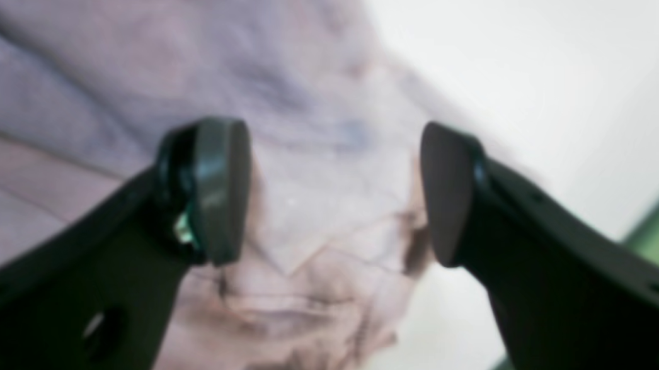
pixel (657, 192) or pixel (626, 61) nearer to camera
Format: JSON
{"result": "pixel (626, 61)"}
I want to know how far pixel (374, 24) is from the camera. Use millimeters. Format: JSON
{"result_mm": 132}
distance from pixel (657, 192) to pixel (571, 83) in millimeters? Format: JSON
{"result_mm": 143}
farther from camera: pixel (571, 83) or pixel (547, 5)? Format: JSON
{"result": "pixel (571, 83)"}
